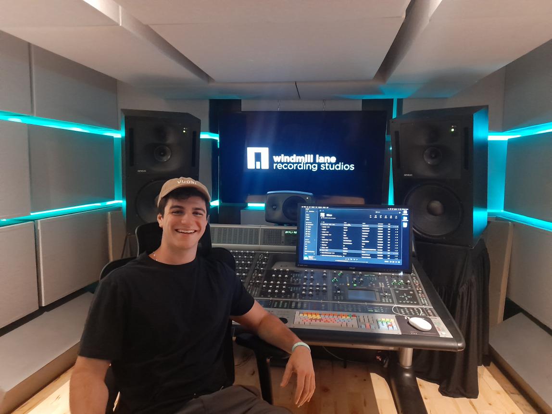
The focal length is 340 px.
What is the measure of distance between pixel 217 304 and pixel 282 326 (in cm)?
24

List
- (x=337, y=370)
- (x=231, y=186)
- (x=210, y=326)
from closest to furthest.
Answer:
1. (x=210, y=326)
2. (x=337, y=370)
3. (x=231, y=186)

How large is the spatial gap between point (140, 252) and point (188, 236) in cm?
25

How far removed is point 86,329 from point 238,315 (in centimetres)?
51

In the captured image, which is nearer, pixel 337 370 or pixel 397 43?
pixel 397 43

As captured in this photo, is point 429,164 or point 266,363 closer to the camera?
point 266,363

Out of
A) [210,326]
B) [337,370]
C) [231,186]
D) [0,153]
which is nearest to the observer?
[210,326]

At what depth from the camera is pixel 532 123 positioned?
204 centimetres

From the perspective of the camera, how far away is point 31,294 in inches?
79.4

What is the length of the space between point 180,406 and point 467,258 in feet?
4.96

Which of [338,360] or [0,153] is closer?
[0,153]

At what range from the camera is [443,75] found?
1933 mm

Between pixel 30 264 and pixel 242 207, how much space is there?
1.42 metres

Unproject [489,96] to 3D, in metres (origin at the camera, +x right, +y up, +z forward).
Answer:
(1.48, 0.76, 2.38)

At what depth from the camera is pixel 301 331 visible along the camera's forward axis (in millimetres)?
1216

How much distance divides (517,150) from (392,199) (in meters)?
0.85

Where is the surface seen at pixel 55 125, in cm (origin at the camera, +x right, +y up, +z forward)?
(-140, 52, 218)

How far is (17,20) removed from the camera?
54.4 inches

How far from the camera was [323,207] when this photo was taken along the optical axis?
1.73 metres

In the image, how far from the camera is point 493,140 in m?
2.41

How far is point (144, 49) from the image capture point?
166cm

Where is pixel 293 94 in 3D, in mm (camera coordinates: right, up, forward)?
(122, 798, 2449)

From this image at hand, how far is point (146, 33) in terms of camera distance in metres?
1.57
